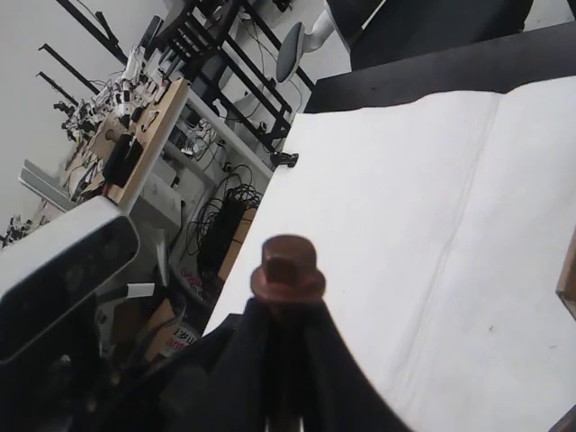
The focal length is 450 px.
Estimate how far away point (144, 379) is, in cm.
19.1
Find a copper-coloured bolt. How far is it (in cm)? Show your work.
Pixel: (289, 278)
Opposite edges: (287, 302), (289, 234)
Apparent size = √((289 − 287)² + (302 − 234)²) = 68 px
Real size ≈ 1.7 cm
Depth = focal length × real size ÷ apparent size = 450 × 1.7 ÷ 68 = 11.2 cm
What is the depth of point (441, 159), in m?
0.52
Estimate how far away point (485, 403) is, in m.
0.35
